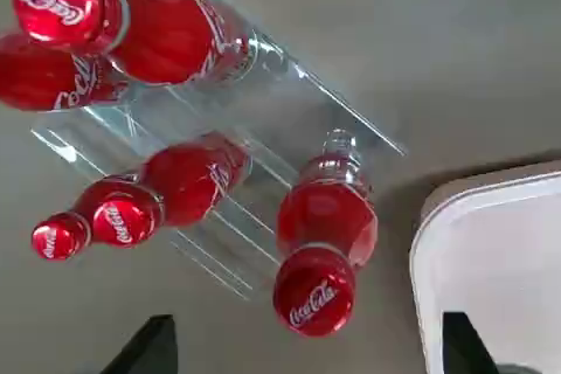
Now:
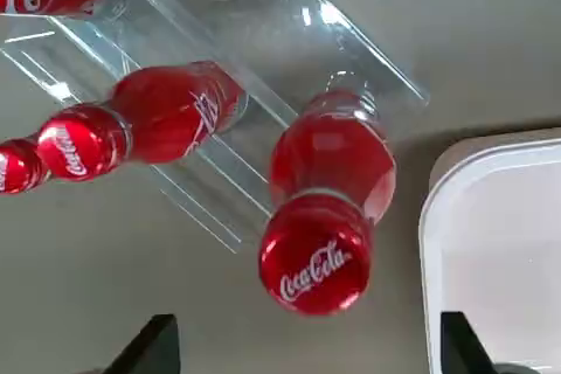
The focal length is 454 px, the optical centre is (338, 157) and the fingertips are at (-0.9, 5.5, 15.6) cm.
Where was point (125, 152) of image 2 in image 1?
[160, 220]
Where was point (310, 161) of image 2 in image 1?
[307, 221]
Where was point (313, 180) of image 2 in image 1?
[309, 237]
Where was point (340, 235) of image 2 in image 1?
[330, 276]
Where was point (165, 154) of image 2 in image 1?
[189, 218]
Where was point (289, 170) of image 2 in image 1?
[292, 228]
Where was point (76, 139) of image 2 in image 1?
[124, 214]
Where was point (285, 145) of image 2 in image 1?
[288, 207]
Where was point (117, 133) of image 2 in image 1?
[154, 206]
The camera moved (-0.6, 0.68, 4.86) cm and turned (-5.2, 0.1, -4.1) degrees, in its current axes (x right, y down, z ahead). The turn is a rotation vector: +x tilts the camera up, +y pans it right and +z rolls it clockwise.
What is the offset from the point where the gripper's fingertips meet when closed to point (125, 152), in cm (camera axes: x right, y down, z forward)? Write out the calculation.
In image 1: (160, 220)
Lens distortion: small
With the camera's turn undone = (160, 220) rotated by (5.2, -0.1, 4.1) degrees = (158, 166)
Disparity in x = 158 - 125 = 33 px
Pixels from centre = 158 - 338 = -180 px
Depth = (focal length × move right - pixels from centre × move ahead) / disparity = (454 × (-0.6) - (-180) × 4.86) / 33 = (-272.4 - (-874.8)) / 33 = 602.4 / 33 = 18.3 cm
Right of the camera = (x - centre x) × depth / focal length = (125 - 338) × 18.3 / 454 = -8.6 cm
Down from the camera = (y - centre y) × depth / focal length = (152 - 157) × 18.3 / 454 = -0.2 cm
From the fingertips = (right, down, depth) - fingertips = (-8.6, -0.2, 18.3) - (-0.9, 5.5, 15.6) = (-7.7, -5.7, 2.7) cm
Is that point where the fingertips would close? no
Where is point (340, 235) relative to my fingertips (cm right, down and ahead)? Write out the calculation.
In image 1: (330, 276)
Lens distortion: small
With the camera's turn undone = (330, 276) rotated by (5.2, -0.1, 4.1) degrees = (322, 232)
Disparity in x = 322 - 340 = -18 px
Pixels from centre = 322 - 338 = -16 px
Depth = (focal length × move right - pixels from centre × move ahead) / disparity = (454 × (-0.6) - (-16) × 4.86) / (-18) = (-272.4 - (-77.76)) / (-18) = -194.64 / (-18) = 10.8 cm
Right of the camera = (x - centre x) × depth / focal length = (340 - 338) × 10.8 / 454 = 0.0 cm
Down from the camera = (y - centre y) × depth / focal length = (235 - 157) × 10.8 / 454 = 1.9 cm
From the fingertips = (right, down, depth) - fingertips = (0.0, 1.9, 10.8) - (-0.9, 5.5, 15.6) = (0.9, -3.6, -4.8) cm
Is that point where the fingertips would close? no
